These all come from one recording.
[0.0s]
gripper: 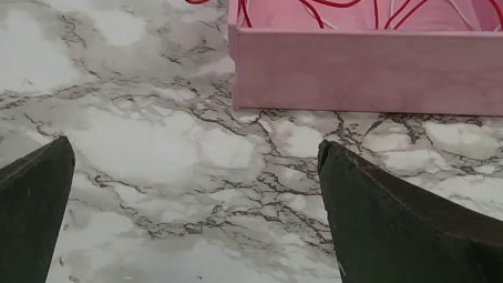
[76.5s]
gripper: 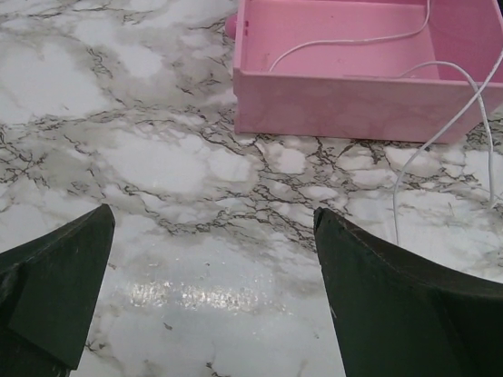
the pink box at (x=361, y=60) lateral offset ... 11.9 centimeters to the right
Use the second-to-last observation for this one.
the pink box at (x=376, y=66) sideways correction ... 9.1 centimeters to the right
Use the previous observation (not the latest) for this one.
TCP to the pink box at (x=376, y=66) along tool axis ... 7.5 centimeters
